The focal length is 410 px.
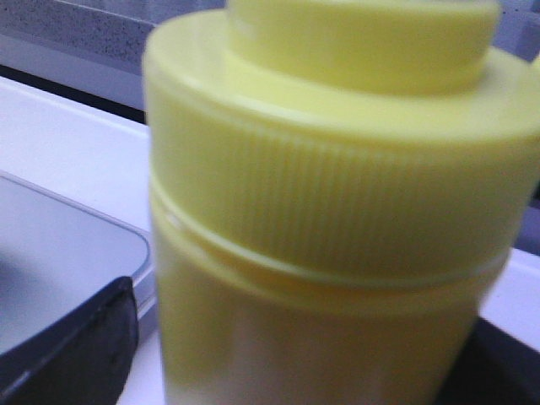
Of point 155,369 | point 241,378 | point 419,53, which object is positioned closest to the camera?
point 241,378

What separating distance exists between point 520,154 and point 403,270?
0.031 m

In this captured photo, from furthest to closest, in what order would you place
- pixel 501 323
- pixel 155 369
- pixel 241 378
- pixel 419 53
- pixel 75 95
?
pixel 75 95, pixel 501 323, pixel 155 369, pixel 419 53, pixel 241 378

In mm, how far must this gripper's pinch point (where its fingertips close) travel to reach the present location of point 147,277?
100

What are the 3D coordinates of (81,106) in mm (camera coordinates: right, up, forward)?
(-189, 87, 425)

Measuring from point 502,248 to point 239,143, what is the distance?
0.056m

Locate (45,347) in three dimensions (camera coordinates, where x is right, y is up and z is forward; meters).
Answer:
(-0.041, -0.029, 0.078)

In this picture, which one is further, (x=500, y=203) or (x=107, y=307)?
(x=107, y=307)

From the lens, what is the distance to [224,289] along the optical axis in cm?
6.4

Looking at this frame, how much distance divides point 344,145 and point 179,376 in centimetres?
5.1

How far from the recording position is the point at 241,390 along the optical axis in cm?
6.2

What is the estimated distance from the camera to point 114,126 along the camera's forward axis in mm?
397

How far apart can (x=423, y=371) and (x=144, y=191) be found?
277 millimetres

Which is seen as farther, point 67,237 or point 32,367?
point 67,237

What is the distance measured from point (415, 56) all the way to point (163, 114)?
0.180ft

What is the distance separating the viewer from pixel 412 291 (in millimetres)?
60

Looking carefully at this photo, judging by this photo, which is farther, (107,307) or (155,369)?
(155,369)

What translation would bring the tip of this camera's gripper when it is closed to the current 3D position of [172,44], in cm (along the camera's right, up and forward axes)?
(-3.3, 7.9, 1.5)

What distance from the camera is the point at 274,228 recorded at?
6.8cm

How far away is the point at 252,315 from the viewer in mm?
60

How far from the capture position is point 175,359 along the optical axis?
0.077 metres

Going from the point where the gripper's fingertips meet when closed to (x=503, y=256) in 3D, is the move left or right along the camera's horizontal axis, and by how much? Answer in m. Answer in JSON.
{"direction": "right", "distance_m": 0.046}

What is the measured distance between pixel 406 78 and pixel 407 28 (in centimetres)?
1.0

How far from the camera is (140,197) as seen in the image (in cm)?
30.6

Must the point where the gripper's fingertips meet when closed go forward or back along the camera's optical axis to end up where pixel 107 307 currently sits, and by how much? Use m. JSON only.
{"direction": "back", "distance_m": 0.022}

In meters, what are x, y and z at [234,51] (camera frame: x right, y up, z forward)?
(-0.008, 0.034, 0.102)

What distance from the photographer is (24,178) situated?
0.312m
